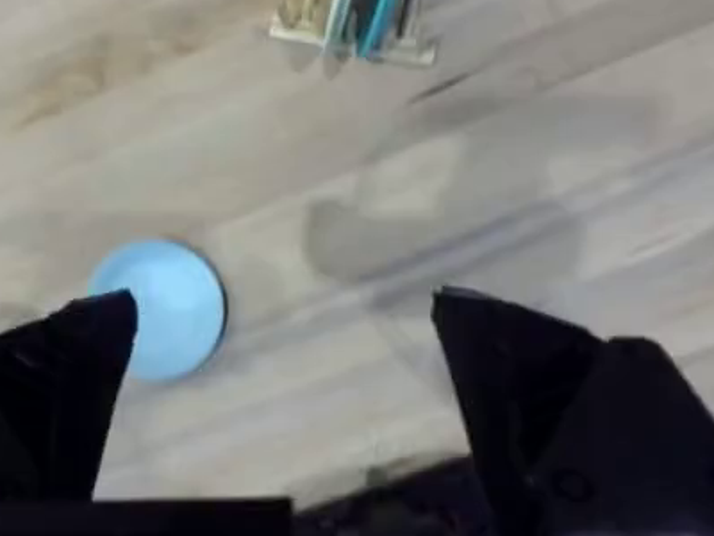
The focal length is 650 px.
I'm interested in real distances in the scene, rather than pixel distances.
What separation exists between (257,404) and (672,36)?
0.42m

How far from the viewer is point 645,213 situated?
511 millimetres

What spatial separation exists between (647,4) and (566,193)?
14.8 centimetres

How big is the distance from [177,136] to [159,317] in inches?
5.75

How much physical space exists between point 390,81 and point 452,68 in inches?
1.86

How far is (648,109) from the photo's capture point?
1.658 ft

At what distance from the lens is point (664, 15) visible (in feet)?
1.64

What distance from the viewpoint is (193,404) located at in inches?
20.64

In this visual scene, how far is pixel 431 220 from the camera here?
0.51 m

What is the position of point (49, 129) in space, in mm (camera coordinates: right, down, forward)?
(-252, -114, 509)

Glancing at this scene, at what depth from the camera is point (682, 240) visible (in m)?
0.51

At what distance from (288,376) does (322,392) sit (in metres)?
0.03

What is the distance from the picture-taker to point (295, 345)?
0.52 meters

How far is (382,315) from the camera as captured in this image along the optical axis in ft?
1.70

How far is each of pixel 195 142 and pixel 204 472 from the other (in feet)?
0.88

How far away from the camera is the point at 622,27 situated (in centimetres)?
50.1

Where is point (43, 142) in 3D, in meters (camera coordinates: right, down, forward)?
(-0.257, -0.104, 0.509)

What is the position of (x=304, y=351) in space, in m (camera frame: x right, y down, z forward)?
(-0.043, 0.066, 0.520)
